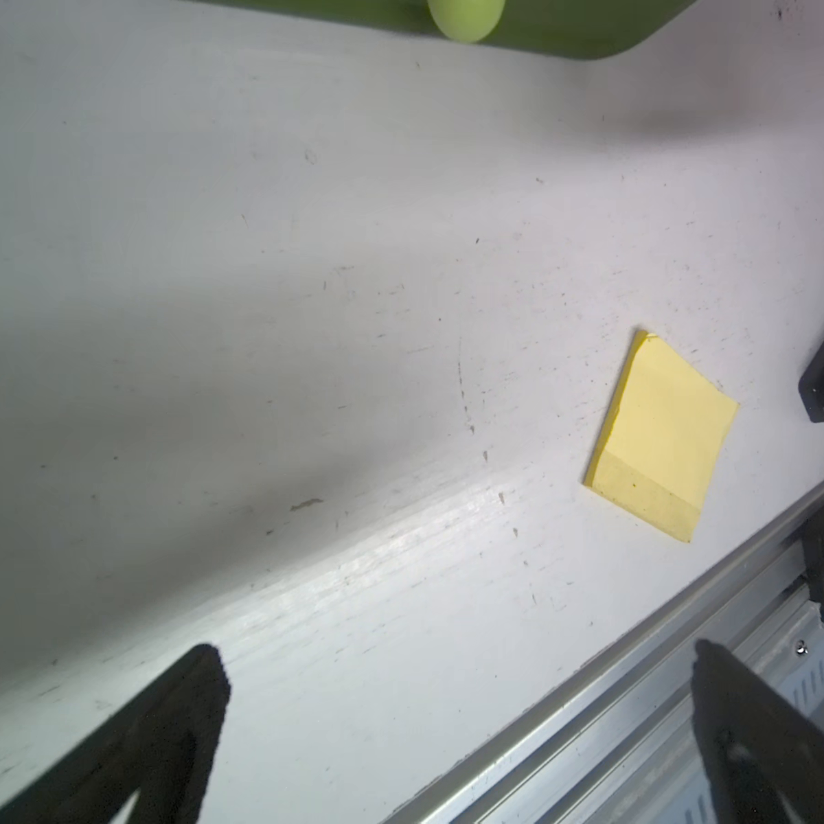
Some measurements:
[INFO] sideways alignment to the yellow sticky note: 4.0 inches right
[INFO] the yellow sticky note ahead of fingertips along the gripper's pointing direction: 5.8 inches
